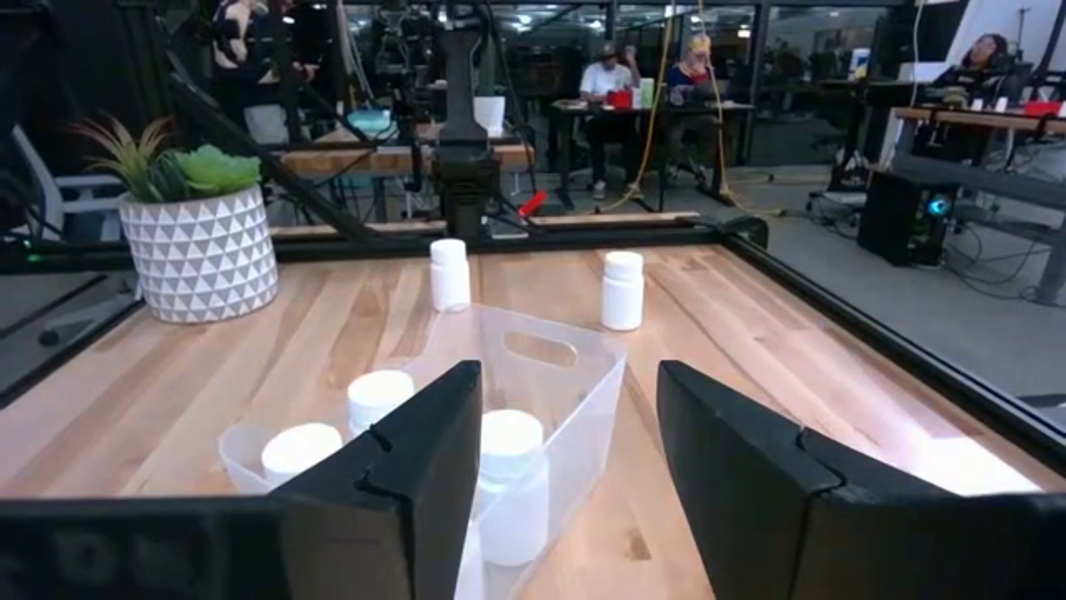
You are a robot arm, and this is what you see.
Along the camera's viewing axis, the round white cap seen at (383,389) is 29.7 centimeters out.
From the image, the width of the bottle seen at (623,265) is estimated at 4.0 centimeters.
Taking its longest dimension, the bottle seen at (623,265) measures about 7.7 centimeters.
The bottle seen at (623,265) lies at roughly 50.8 centimeters from the camera.
